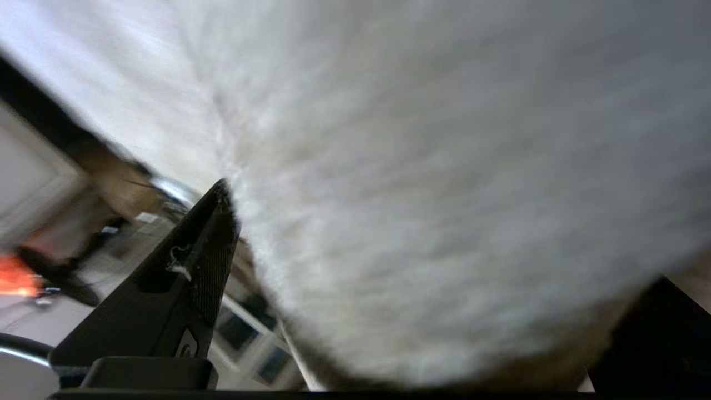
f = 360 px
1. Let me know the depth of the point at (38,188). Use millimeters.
1113 mm
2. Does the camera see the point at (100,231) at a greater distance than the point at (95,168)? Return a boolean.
true
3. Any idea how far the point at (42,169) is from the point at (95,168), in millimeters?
201 mm
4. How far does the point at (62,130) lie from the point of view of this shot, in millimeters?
1159 mm
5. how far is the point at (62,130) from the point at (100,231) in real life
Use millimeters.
711 mm
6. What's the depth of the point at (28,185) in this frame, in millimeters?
1097 mm
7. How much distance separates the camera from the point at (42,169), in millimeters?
1103 mm
